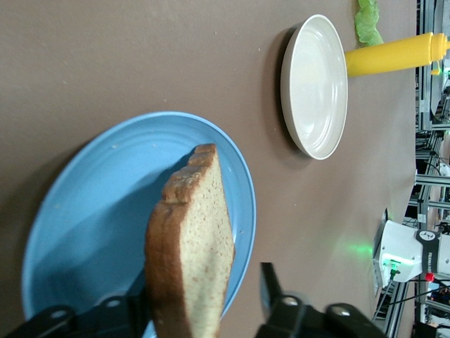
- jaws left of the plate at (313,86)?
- Yes.
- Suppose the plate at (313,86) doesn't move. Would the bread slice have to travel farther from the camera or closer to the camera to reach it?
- Farther.
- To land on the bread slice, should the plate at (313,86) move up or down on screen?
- Down.
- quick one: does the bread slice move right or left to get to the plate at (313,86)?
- Right.
